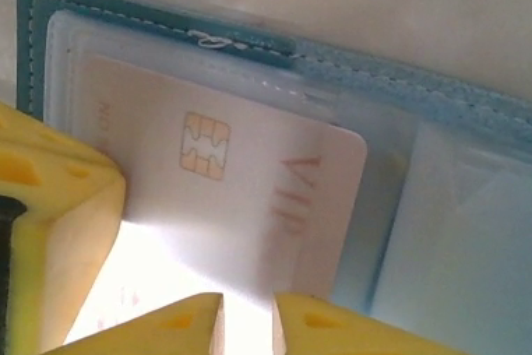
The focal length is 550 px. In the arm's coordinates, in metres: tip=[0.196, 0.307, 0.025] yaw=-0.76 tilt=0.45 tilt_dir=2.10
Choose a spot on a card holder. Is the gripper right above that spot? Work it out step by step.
Card holder: pixel (31, 42)
Going straight down, the gripper lands at: (268, 289)
Offset right in the picture ~ -0.054 m
Offset up in the picture ~ 0.041 m
Picture right, in the arm's axes = (cos(yaw), sin(yaw)) = (cos(-0.76), sin(-0.76)) = (0.725, -0.689)
Picture up, in the arm's axes = (-sin(yaw), cos(yaw)) = (0.689, 0.725)
Move = offset right * picture right + offset up * picture up = -0.054 * (0.725, -0.689) + 0.041 * (0.689, 0.725) = (-0.011, 0.067) m
Goal = tip + move = (0.196, 0.307) + (-0.011, 0.067) = (0.185, 0.374) m
Distance to move = sqrt((-0.011)**2 + 0.067**2) = 0.068 m
Lined up (within 0.02 m)? 0.068 >= 0.02, so no
